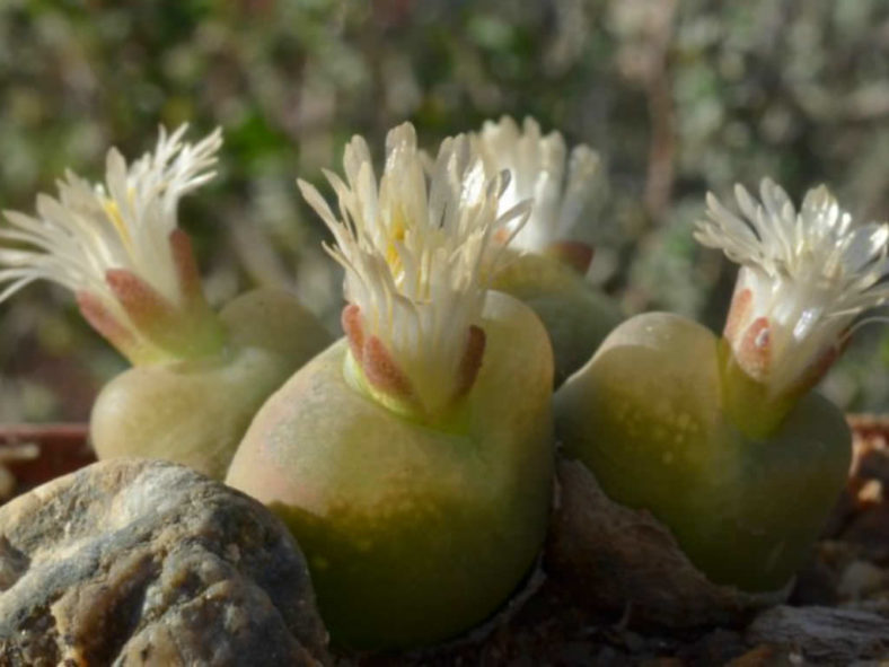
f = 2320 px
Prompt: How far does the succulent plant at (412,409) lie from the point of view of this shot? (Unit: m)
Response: around 0.147 m

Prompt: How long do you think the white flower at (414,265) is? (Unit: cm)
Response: around 1.8 cm

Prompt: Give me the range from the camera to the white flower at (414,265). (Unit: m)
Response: around 0.144 m

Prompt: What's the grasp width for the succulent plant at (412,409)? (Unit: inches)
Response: around 0.7 in

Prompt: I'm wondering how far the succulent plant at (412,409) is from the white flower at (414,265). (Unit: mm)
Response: around 10 mm

